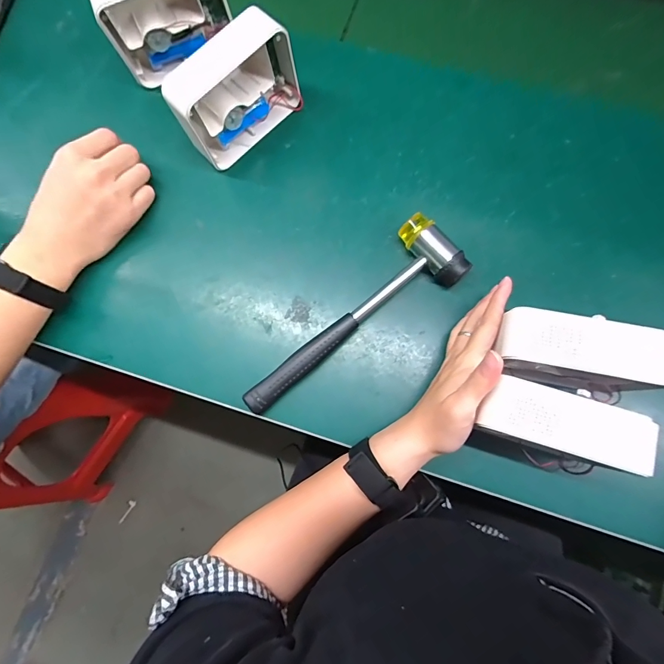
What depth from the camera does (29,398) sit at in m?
0.649

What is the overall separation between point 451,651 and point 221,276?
41.5 centimetres

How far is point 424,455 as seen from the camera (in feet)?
1.035

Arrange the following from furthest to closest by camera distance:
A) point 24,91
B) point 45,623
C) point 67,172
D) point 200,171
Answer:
point 45,623
point 24,91
point 200,171
point 67,172

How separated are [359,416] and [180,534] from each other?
0.932 m

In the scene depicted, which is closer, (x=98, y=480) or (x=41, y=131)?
(x=41, y=131)

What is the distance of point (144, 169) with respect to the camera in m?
0.418

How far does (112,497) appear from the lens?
1.079 meters

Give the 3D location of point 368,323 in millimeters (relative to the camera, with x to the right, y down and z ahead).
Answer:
(38, -9, 401)

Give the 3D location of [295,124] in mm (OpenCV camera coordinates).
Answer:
(-41, -238, 444)

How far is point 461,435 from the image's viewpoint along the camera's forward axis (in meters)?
0.296

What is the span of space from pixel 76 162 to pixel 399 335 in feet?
1.163

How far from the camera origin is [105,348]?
1.352 feet

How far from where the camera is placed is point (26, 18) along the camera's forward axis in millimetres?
495

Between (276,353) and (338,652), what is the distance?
258mm

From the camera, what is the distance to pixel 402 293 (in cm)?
40.9

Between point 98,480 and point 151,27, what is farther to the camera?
point 98,480

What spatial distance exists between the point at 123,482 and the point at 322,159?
1059 millimetres

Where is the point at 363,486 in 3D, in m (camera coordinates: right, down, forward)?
(0.026, 0.127, 0.316)

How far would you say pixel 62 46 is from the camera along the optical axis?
0.483 m

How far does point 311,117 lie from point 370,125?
0.222 ft

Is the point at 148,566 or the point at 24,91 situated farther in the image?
the point at 148,566

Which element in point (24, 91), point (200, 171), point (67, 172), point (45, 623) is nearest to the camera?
point (67, 172)
